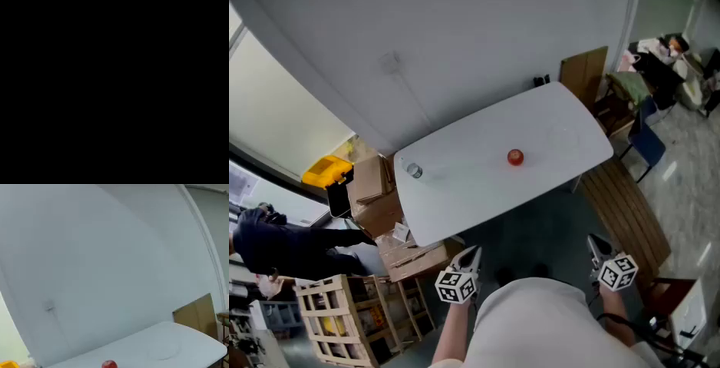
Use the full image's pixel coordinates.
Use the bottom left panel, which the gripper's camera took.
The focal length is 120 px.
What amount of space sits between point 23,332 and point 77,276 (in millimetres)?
677

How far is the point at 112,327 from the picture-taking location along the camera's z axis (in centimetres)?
99.3

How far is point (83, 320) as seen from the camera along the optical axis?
95.2 centimetres

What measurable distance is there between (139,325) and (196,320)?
68.5 centimetres

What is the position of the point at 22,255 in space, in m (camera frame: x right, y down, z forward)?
(-0.783, -0.229, 0.955)

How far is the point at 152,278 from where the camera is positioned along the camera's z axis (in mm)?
1168

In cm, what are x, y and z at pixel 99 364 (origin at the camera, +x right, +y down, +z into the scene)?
(-7.4, 50.8, 59.5)

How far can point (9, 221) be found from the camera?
99.6 centimetres

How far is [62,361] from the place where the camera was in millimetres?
792

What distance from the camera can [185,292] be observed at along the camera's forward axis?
1235 millimetres

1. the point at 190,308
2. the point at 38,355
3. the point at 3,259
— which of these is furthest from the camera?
the point at 190,308

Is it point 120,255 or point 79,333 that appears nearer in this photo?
point 79,333

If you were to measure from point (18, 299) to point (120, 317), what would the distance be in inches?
35.69

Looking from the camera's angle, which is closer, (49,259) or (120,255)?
(49,259)

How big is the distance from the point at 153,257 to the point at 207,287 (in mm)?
754

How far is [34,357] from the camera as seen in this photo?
76.6 cm

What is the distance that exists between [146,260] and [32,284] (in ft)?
3.358

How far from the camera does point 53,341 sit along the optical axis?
0.856 metres

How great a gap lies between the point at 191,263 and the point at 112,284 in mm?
910

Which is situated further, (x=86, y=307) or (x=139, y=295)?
(x=139, y=295)

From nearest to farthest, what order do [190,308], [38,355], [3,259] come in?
[38,355] → [3,259] → [190,308]

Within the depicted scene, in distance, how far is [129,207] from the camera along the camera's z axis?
1274mm

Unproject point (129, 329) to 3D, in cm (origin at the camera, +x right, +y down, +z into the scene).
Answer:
(14.1, 45.2, 102.2)
